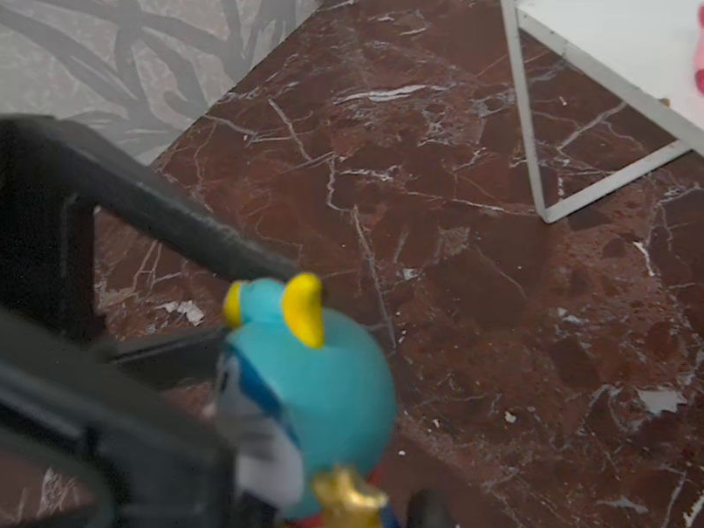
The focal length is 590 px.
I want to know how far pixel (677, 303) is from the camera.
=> 36.1cm.
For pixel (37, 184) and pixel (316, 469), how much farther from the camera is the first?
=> 4.6cm.
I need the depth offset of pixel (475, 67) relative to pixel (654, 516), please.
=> 27.1cm.
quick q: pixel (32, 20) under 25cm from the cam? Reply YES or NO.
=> NO.
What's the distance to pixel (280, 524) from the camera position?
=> 8.8cm.
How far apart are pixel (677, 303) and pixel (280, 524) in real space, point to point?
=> 34.0cm.
